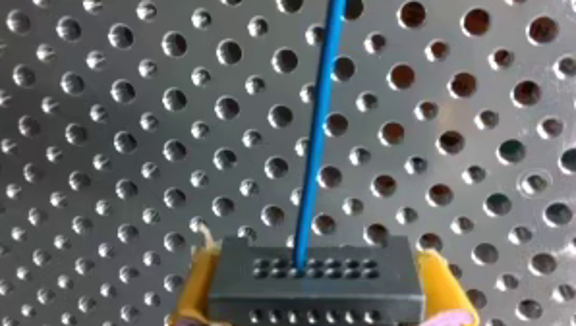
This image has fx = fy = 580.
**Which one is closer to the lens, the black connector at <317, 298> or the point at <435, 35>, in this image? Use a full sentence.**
Weighing the black connector at <317, 298> against the point at <435, 35> for camera distance, the nearer is the black connector at <317, 298>.

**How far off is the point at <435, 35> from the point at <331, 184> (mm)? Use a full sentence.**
The distance separating the point at <331, 184> and the point at <435, 35> is roughly 65 mm.

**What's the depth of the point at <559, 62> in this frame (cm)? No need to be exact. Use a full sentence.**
From where the picture was taken, the point at <559, 62> is about 18 cm away.

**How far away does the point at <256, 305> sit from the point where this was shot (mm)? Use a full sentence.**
The point at <256, 305> has a depth from the camera of 110 mm.

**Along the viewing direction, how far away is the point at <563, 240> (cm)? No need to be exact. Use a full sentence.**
Measured from the camera, the point at <563, 240> is 20 cm away.

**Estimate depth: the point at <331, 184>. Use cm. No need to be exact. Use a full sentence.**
Looking through the camera, the point at <331, 184> is about 22 cm away.

